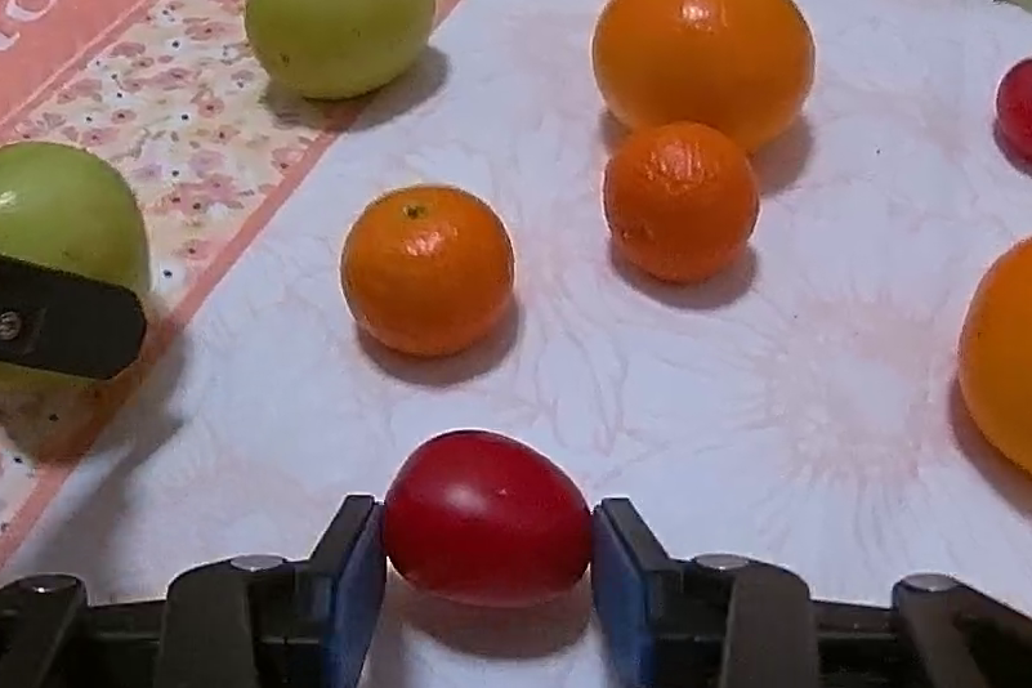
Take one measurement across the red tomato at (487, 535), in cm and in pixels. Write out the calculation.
True size: about 2.6 cm
Edges: (484, 608), (492, 433)
Size in pixels = sqrt((492 - 484)^2 + (608 - 433)^2) = 175 px
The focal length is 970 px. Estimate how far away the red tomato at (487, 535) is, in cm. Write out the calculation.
Distance from the camera = focal length * true size / size in pixels = 970 * 2.6 / 175 = 14.4 cm
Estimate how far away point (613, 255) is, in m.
0.23
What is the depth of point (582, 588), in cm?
17.0
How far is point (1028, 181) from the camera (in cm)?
24.4
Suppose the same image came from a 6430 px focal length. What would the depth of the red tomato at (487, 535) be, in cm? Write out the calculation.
Distance from the camera = focal length * true size / size in pixels = 6430 * 2.6 / 175 = 95.5 cm
